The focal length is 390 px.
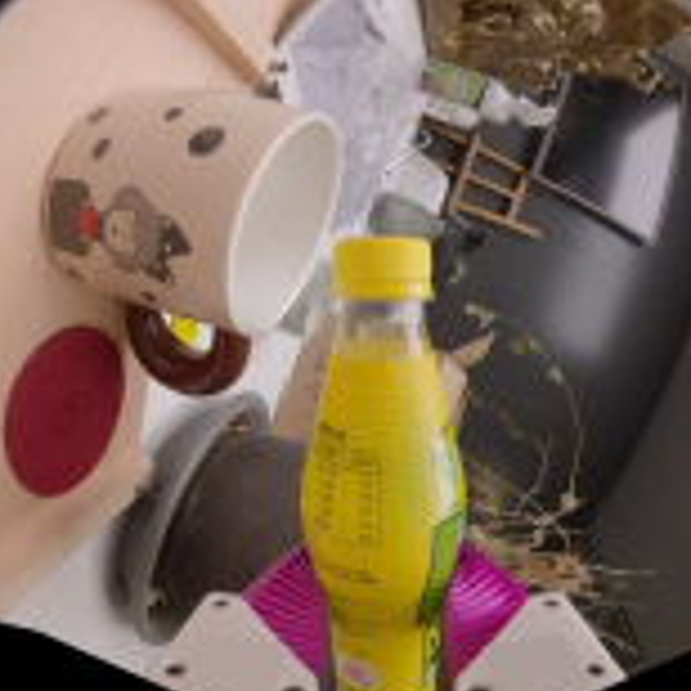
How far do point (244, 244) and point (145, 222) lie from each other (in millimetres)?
70

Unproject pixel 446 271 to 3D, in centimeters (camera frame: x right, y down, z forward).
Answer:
(47.8, -36.5, 183.2)

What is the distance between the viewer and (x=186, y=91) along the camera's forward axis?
4.22 inches

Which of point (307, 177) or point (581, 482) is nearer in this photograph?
point (307, 177)

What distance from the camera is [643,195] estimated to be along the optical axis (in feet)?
5.72

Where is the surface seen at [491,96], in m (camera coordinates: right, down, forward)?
(0.210, -0.398, 0.489)

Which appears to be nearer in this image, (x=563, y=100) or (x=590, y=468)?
(x=563, y=100)

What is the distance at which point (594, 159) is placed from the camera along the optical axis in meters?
1.79

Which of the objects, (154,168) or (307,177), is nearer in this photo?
(154,168)

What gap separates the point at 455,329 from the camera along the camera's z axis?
2303 mm

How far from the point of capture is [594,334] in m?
2.11

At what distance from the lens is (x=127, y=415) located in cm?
21.4

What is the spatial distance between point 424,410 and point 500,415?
2488 mm

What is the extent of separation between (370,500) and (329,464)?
1.5 centimetres

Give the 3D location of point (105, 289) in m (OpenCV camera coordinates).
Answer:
(-0.093, -0.024, 0.129)

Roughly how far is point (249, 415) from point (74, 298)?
0.24 metres

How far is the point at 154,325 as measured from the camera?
178 millimetres

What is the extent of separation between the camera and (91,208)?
4.03 inches

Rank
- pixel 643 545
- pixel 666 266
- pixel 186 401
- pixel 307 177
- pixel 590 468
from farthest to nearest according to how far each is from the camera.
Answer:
pixel 590 468
pixel 666 266
pixel 643 545
pixel 186 401
pixel 307 177

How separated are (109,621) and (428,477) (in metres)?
0.32

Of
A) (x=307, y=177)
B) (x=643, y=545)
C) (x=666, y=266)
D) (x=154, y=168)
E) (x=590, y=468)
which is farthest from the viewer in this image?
(x=590, y=468)

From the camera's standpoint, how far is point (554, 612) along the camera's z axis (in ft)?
0.25

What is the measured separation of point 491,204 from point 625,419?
5.623ft
